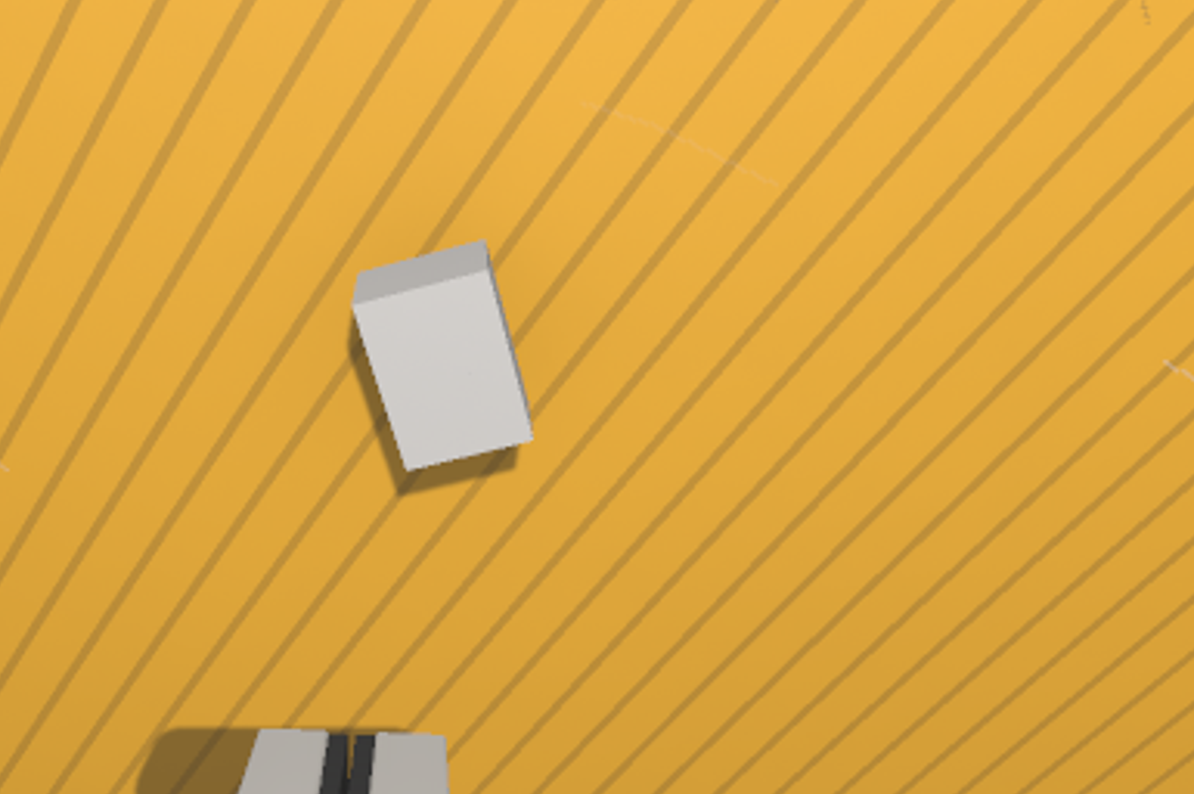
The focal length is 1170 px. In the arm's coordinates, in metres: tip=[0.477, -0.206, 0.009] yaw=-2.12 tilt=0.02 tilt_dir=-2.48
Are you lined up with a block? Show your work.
Block: pixel (441, 355)
Where the gripper would land: (392, 371)
Gap right in the picture ~ 0.010 m
Gap up in the picture ~ 0.004 m
Picture right, in the arm's axes = (cos(yaw), sin(yaw)) = (cos(-2.12), sin(-2.12)) = (-0.522, -0.853)
Picture up, in the arm's axes = (-sin(yaw), cos(yaw)) = (0.853, -0.522)
Move = gap right * picture right + gap up * picture up = 0.010 * (-0.522, -0.853) + 0.004 * (0.853, -0.522) = (-0.002, -0.011) m
Goal = tip + move = (0.477, -0.206) + (-0.002, -0.011) = (0.475, -0.217) m
Length of the move = sqrt((-0.002)**2 + (-0.011)**2) = 0.011 m
Lined up (within 0.02 m)? 0.011 < 0.02, so yes
